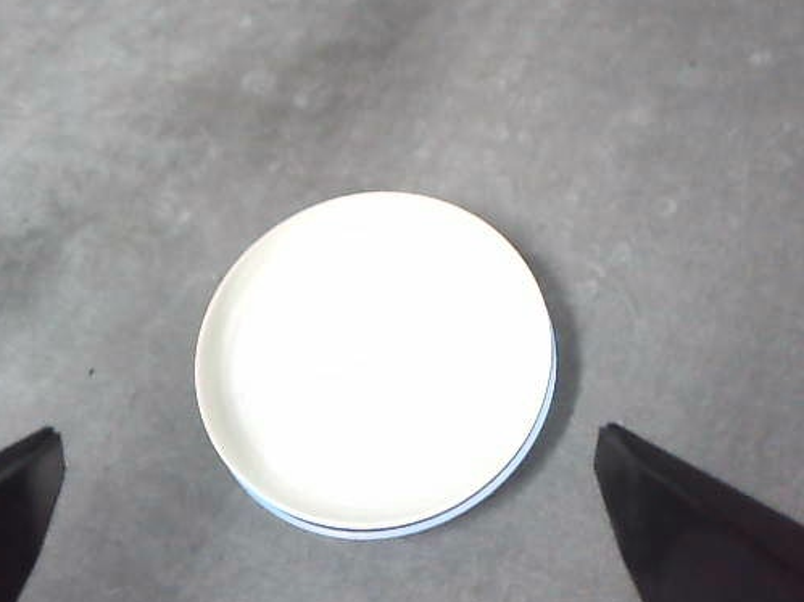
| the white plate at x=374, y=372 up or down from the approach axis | down |
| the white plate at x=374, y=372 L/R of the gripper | right |
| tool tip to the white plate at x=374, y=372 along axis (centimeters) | 27.7 |
